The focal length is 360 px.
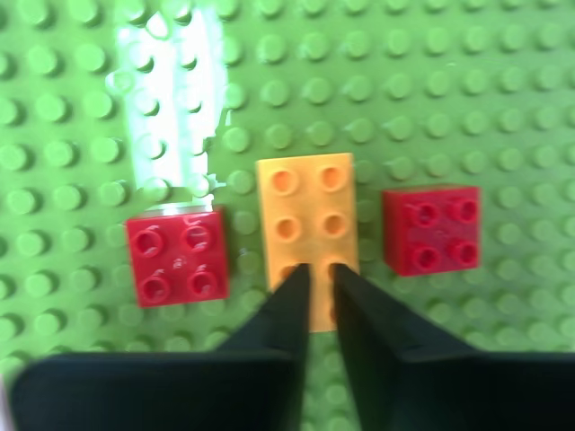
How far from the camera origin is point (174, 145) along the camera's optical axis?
0.443ft

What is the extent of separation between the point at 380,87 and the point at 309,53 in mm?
31

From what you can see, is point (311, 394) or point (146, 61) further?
point (311, 394)

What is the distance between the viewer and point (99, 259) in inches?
5.47

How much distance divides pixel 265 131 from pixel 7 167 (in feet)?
0.32

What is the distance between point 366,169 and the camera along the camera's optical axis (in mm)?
143

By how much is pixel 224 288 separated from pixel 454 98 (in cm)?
11.8

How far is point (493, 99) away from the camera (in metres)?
0.14

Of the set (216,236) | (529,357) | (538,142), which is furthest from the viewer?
(538,142)

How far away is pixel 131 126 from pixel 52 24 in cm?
4.3

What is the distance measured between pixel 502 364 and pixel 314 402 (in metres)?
0.14

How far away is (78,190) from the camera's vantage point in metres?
0.13

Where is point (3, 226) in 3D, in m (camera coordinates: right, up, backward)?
(-0.110, -0.004, -0.134)

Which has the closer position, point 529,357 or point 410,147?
point 529,357

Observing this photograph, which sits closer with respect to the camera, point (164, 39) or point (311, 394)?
point (164, 39)

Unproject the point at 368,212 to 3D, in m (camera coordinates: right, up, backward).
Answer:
(0.031, 0.001, -0.147)

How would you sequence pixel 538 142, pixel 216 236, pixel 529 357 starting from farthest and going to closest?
pixel 538 142 → pixel 216 236 → pixel 529 357

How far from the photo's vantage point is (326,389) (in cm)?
16.1

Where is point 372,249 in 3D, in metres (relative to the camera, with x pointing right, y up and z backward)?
(0.033, -0.014, -0.150)

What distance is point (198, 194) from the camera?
13.9 centimetres

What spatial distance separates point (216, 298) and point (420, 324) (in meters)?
0.08

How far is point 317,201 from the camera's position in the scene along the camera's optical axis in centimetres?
11.3

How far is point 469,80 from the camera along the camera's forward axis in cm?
14.2
